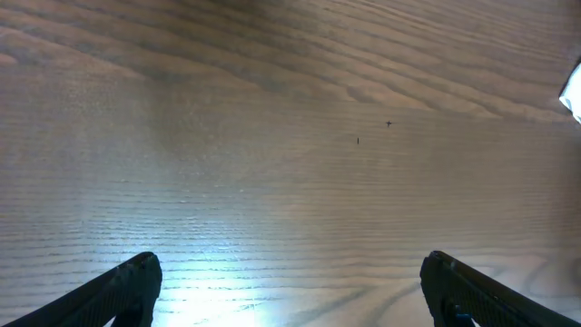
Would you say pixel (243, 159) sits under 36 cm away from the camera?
yes
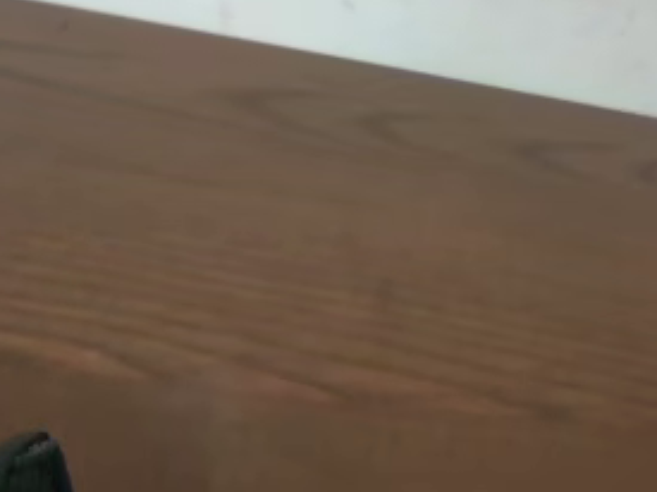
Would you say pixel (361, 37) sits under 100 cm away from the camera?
yes
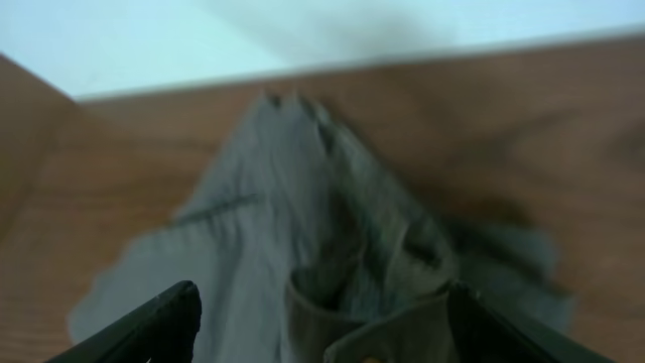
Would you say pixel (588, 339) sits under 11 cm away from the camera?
no
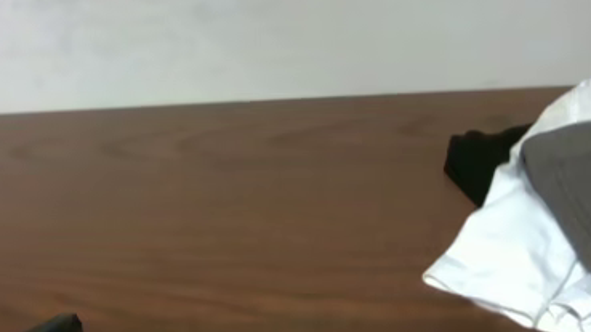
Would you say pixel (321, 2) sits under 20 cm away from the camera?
no
